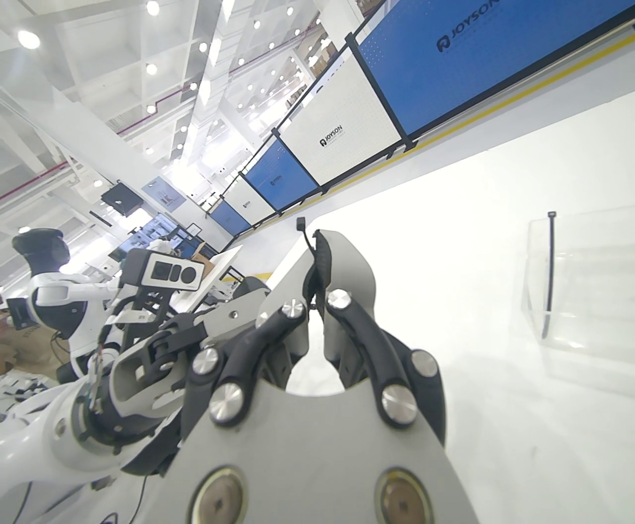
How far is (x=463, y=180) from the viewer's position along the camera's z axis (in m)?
0.361

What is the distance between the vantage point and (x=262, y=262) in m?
2.959

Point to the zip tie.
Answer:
(301, 222)

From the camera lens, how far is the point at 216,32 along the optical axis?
363.0 centimetres

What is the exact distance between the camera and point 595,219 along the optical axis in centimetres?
20.1

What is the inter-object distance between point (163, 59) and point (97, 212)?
2715mm

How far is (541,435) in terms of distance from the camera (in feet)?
0.453

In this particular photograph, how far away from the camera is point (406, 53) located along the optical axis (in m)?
1.724

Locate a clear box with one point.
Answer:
[575, 302]

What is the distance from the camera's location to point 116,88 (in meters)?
3.397

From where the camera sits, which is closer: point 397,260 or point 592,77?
point 397,260

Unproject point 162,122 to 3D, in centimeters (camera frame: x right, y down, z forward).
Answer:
(-323.3, -232.7, 416.1)

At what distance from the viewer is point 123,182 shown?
3.301 m

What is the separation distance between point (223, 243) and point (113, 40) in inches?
125.61

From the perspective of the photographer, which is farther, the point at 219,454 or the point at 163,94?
the point at 163,94

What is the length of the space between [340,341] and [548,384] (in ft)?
0.558

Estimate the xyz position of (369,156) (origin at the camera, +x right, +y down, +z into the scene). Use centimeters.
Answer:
(40.5, -102.1, 252.1)

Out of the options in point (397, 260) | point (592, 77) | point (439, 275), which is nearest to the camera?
point (439, 275)

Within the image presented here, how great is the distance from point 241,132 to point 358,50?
13.117 ft
